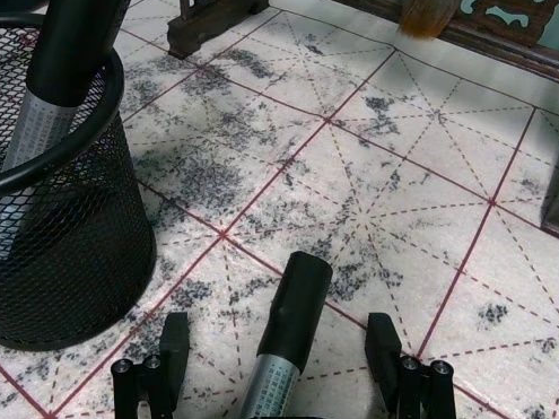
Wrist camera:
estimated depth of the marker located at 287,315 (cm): 17.2
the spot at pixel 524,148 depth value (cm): 26.4
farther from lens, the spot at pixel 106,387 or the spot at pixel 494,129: spot at pixel 494,129
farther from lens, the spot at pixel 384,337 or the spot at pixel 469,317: spot at pixel 469,317
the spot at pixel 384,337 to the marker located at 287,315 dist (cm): 3.7
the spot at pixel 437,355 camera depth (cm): 18.5
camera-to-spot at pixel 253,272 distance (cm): 20.3
